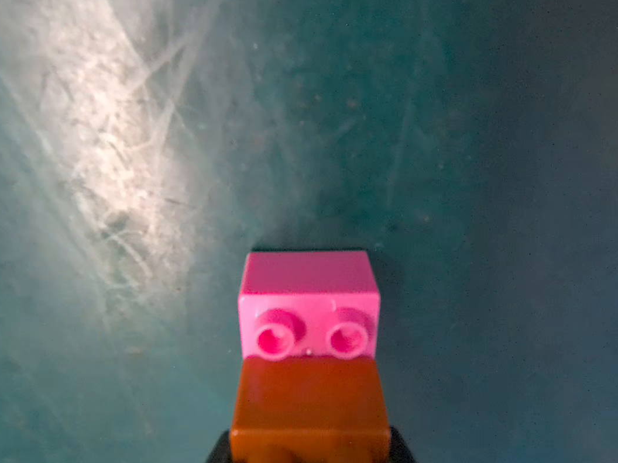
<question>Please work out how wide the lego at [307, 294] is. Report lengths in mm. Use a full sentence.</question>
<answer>The lego at [307, 294] is approximately 32 millimeters in width.</answer>
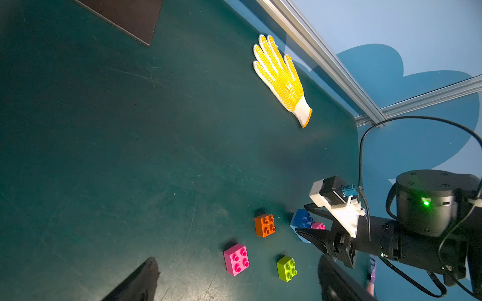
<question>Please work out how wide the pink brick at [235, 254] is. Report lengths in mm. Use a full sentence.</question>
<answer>The pink brick at [235, 254] is approximately 35 millimeters in width.</answer>
